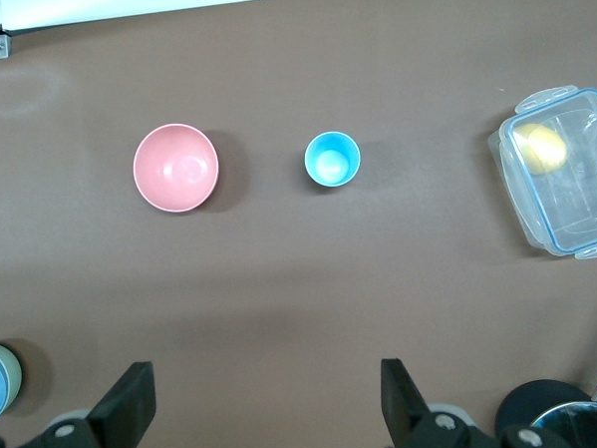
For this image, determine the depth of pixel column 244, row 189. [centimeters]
63.0 cm

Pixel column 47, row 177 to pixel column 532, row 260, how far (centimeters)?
81.3 cm

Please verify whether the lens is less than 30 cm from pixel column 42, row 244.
No

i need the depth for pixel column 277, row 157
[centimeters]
62.4 cm

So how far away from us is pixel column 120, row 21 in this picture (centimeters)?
64.5 cm

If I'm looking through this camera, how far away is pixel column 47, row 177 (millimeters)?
662 mm

